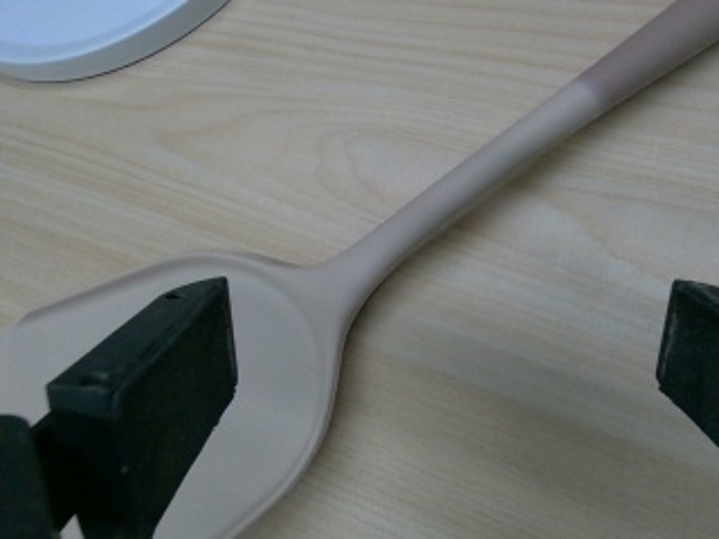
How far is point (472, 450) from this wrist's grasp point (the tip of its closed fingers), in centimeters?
5.8

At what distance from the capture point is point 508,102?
175 mm

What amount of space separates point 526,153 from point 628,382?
0.078 m

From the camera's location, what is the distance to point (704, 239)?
0.141m

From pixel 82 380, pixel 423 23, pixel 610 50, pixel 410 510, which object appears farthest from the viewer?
pixel 423 23

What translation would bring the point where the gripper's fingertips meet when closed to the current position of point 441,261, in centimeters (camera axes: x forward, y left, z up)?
(5.3, -0.9, 0.9)

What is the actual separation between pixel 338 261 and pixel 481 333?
0.055 metres

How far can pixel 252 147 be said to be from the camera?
0.203m

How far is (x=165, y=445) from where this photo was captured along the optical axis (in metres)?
0.074

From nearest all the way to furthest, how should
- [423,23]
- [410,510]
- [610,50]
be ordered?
[410,510] → [610,50] → [423,23]

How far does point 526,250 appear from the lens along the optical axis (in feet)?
0.513

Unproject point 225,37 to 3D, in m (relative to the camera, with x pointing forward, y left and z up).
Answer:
(0.229, 0.061, 0.107)

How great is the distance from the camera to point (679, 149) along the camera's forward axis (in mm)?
152

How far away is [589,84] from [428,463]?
13.1 cm

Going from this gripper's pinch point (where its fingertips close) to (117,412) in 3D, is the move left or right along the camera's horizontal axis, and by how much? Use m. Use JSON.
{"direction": "left", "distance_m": 0.049}

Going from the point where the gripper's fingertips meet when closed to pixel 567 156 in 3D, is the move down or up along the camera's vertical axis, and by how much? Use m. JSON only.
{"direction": "up", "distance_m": 0.046}

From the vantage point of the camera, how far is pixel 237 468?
0.523 feet

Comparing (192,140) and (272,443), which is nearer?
(272,443)

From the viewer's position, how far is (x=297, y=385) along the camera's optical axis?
163 millimetres

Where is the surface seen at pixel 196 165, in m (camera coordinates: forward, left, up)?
(0.208, 0.067, 0.043)

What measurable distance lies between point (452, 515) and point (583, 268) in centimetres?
8.4

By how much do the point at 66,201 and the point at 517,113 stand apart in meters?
0.193

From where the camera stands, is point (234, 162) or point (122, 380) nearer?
point (122, 380)

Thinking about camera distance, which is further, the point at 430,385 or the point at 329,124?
the point at 329,124

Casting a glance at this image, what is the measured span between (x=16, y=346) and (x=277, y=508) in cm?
12.8

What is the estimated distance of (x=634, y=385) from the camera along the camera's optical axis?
0.134 m

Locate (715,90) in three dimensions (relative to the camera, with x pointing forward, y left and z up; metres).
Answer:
(0.154, -0.120, 0.060)
